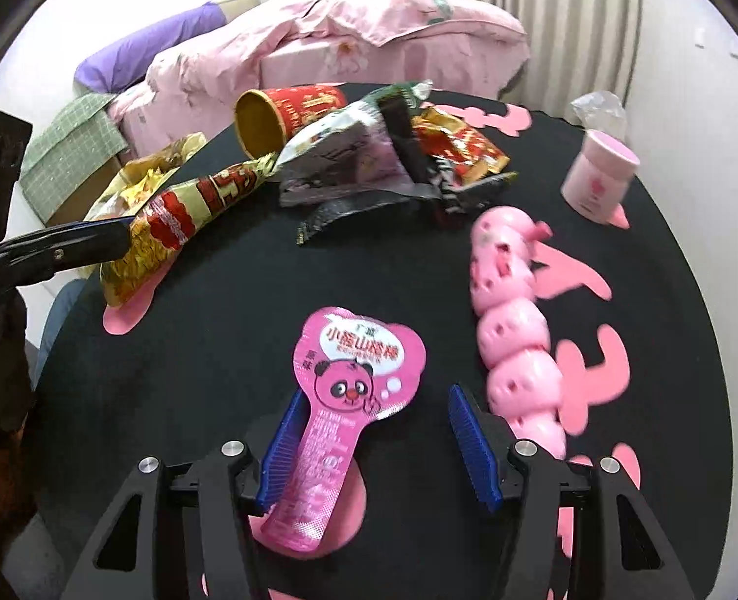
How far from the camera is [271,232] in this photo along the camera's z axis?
0.602ft

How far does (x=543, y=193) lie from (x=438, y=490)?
0.758ft

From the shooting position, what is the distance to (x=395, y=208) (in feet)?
0.630

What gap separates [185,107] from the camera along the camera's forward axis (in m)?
0.706

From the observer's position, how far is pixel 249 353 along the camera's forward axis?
0.448ft

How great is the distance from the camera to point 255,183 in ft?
0.616

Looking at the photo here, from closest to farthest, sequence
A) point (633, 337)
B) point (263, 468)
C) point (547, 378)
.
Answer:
point (263, 468) → point (547, 378) → point (633, 337)

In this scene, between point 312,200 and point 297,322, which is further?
point 312,200

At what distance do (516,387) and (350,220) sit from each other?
0.447ft

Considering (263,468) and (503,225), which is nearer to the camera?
(263,468)

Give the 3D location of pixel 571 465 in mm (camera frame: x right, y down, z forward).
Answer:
(60, 48, 64)

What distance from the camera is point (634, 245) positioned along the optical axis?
181 mm

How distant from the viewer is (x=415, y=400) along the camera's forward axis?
0.402 feet

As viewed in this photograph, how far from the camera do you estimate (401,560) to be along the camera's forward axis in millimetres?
84

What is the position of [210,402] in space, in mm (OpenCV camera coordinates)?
(-75, 47, 122)

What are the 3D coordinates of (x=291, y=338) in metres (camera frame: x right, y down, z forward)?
(-0.037, 0.018, 0.141)

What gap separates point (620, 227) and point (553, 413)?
213 mm

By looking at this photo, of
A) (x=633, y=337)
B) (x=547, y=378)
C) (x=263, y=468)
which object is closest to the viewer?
(x=263, y=468)

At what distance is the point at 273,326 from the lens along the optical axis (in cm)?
14.5

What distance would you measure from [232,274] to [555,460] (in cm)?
17.6

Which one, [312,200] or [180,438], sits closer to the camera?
[180,438]

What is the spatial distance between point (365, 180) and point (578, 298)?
153 millimetres

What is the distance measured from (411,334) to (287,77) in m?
0.651
